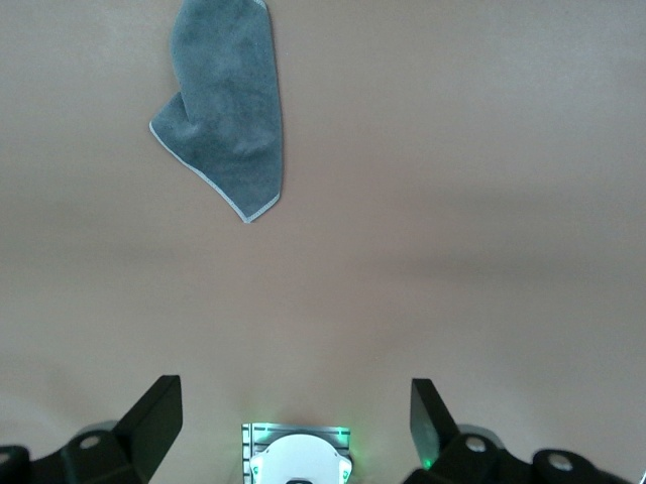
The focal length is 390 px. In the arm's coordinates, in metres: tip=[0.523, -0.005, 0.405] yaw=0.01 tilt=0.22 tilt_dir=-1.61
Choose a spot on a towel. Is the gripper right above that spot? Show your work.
Towel: pixel (220, 125)
Where the gripper would land: (317, 190)
Error right in the image ≈ -0.122 m
Error up in the image ≈ 0.089 m
Image right, in the arm's axes = (cos(yaw), sin(yaw)) = (cos(0.01), sin(0.01)) = (1.000, 0.010)
Image up, in the arm's axes = (-sin(yaw), cos(yaw)) = (-0.010, 1.000)
Move = error right * image right + error up * image up = -0.122 * (1.000, 0.010) + 0.089 * (-0.010, 1.000) = (-0.123, 0.088) m
Goal = tip + move = (0.523, -0.005) + (-0.123, 0.088) = (0.400, 0.083) m
Distance to move = sqrt((-0.123)^2 + 0.088^2) = 0.151 m
Lined up (within 0.02 m)? 0.151 >= 0.02, so no
